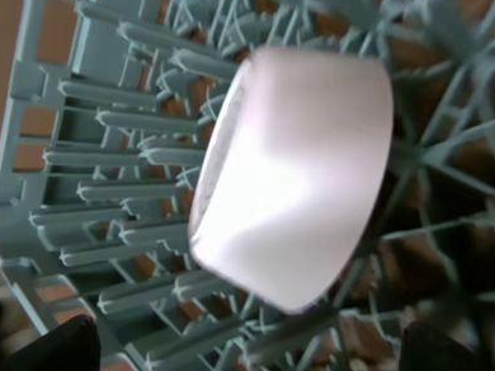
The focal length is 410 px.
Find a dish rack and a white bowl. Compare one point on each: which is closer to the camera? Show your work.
Dish rack: at (72, 154), depth ≈ 36.5 cm
White bowl: at (288, 172), depth ≈ 16.1 cm
Depths: 16.1 < 36.5
Closer: white bowl
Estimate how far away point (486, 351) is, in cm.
20.1
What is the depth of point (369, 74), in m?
0.170
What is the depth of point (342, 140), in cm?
15.3
